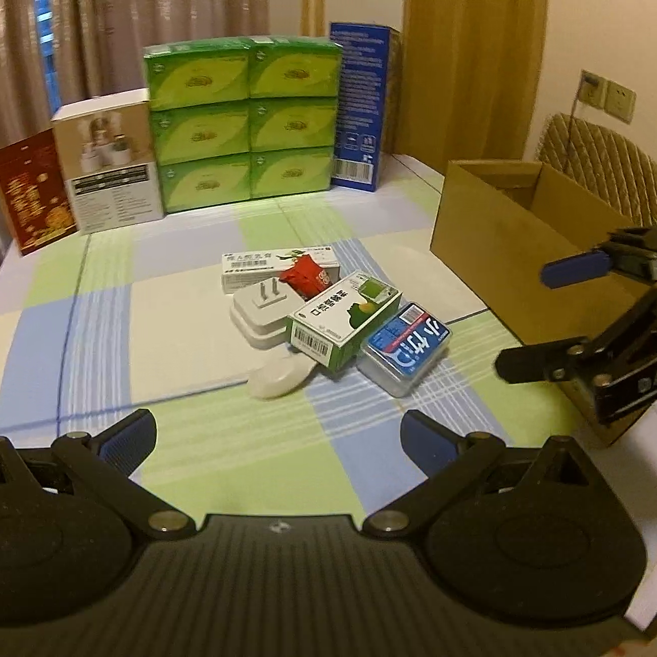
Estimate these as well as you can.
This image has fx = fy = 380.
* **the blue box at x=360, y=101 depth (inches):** 19.1
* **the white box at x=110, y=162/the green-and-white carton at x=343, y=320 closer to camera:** green-and-white carton
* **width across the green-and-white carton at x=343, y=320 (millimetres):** 59
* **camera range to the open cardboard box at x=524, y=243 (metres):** 0.305
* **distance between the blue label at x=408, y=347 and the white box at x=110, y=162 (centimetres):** 42.1
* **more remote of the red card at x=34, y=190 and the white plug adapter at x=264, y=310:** red card
